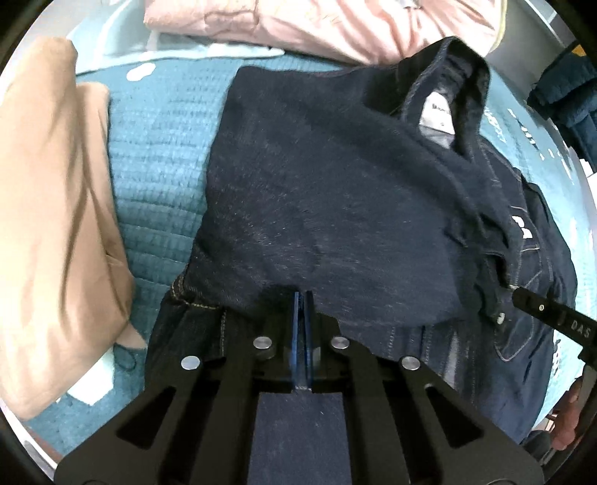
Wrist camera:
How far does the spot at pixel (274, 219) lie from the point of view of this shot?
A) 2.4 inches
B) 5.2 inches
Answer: B
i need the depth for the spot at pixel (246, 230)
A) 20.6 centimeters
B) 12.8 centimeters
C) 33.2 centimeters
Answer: B
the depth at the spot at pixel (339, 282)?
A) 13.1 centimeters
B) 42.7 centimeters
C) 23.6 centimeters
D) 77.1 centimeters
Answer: A
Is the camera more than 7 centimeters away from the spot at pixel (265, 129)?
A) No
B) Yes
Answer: B
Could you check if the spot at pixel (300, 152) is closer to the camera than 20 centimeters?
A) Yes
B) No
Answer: A
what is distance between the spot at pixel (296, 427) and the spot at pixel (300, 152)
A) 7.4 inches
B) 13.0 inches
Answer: A
